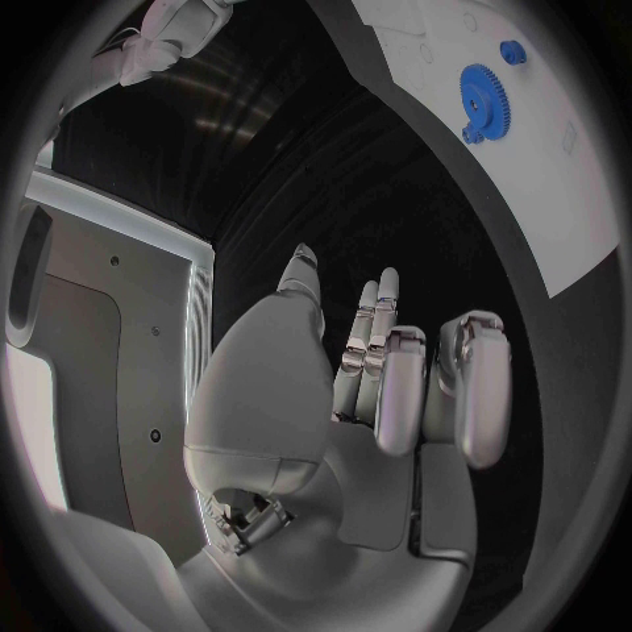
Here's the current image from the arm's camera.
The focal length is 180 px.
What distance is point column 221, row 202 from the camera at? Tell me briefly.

Depth: 40.6 inches.

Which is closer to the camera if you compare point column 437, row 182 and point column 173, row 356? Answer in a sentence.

The nearer one is point column 437, row 182.

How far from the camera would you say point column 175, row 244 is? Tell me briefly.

Roughly 41.3 inches.

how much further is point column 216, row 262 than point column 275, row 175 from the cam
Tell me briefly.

Just about 13.5 inches.

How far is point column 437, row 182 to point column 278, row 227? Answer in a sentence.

My estimate is 26.3 inches.

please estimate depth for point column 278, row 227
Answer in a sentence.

The depth is 31.3 inches.

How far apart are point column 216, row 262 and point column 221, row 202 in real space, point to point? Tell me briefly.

Approximately 14.5 inches.

